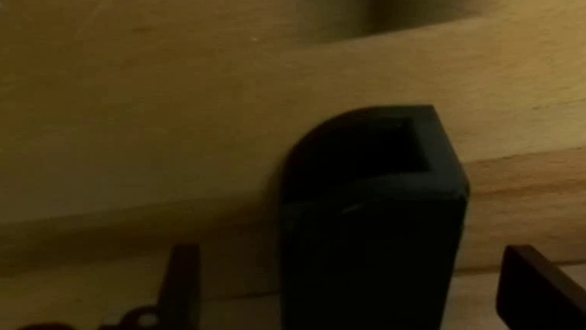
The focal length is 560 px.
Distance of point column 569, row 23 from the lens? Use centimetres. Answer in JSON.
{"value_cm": 15.6}
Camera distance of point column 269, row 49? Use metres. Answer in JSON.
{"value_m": 0.156}
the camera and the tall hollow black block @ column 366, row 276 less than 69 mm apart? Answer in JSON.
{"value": false}
